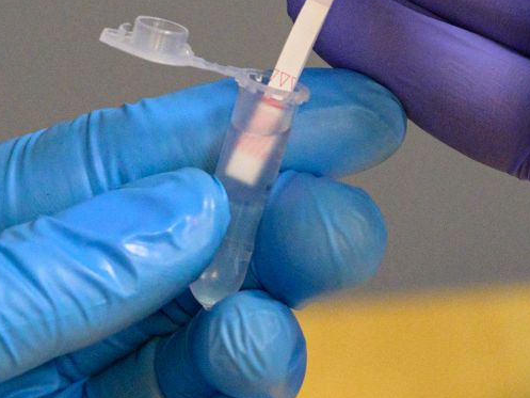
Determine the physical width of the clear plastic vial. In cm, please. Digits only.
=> 1.0
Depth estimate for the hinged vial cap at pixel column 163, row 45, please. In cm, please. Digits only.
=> 27.4
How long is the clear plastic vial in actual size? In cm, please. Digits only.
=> 3.9
